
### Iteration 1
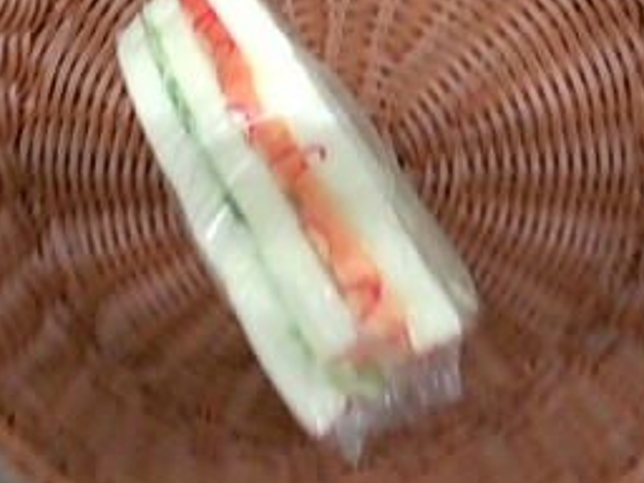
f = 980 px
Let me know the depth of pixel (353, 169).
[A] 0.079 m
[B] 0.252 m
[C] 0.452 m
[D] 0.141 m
B
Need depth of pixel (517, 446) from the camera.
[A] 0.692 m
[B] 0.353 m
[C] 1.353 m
B
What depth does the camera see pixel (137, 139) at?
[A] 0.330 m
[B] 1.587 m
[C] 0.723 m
A
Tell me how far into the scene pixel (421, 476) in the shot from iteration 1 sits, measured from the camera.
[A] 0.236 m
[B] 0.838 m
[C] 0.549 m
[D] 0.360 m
D
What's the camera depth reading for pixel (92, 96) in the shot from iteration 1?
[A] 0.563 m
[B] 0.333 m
B

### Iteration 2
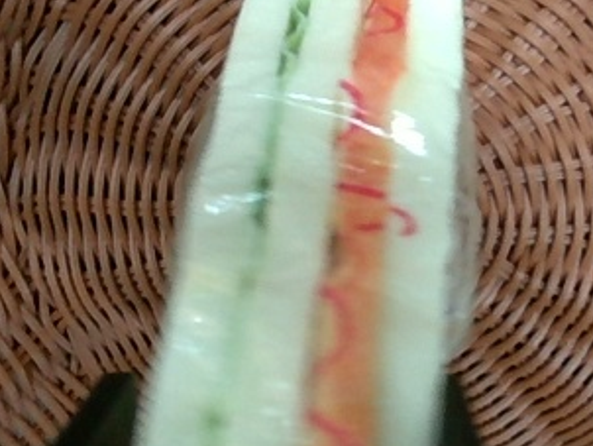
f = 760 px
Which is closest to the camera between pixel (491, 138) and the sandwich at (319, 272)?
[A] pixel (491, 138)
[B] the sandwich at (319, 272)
B

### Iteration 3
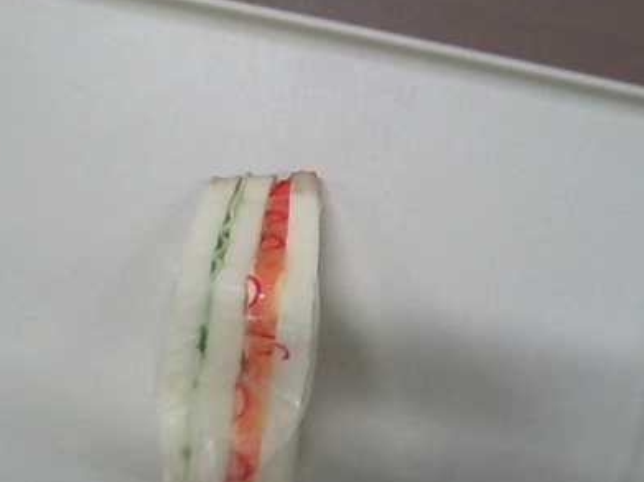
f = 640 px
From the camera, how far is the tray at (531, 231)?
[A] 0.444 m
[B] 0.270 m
B
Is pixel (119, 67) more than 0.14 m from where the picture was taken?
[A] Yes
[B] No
A
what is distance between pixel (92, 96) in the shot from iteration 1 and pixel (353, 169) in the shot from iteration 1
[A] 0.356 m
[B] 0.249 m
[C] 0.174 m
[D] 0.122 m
D
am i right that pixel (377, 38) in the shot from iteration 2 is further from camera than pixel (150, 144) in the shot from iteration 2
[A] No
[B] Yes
A
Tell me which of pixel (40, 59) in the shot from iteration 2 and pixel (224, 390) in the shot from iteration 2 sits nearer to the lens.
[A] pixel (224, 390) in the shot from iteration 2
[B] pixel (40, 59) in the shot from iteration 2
A
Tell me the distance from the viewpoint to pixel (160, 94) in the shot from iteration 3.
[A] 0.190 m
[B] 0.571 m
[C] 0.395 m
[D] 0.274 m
D
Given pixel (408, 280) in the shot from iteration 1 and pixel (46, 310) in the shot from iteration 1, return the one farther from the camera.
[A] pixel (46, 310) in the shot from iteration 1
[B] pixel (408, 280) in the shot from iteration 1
A
